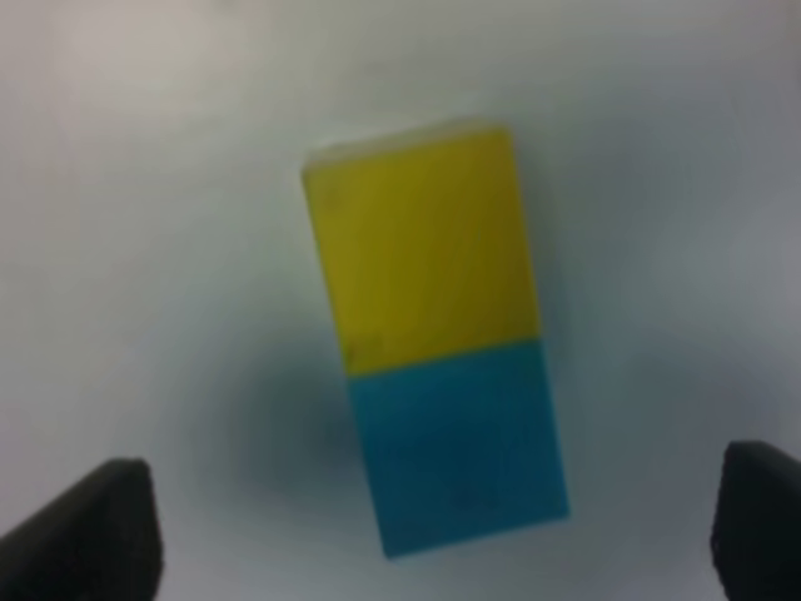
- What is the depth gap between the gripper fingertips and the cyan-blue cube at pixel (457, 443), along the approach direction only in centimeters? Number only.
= 3.5
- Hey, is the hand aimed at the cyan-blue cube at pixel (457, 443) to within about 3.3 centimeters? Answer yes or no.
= Yes
